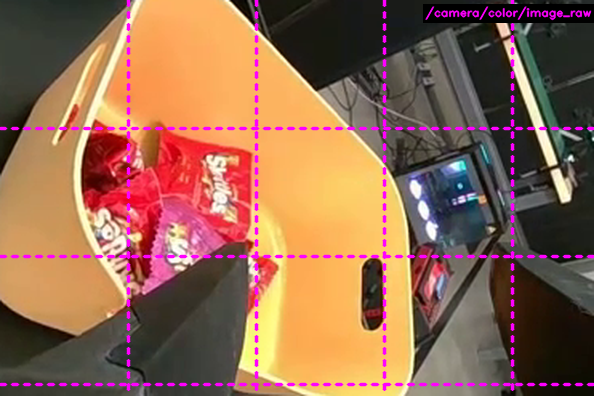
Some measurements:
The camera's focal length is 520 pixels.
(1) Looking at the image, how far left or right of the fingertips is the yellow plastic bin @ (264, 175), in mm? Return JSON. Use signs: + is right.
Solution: {"right_mm": -57}
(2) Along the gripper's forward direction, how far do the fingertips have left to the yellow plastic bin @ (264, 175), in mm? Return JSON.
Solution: {"estimate_mm": 307}
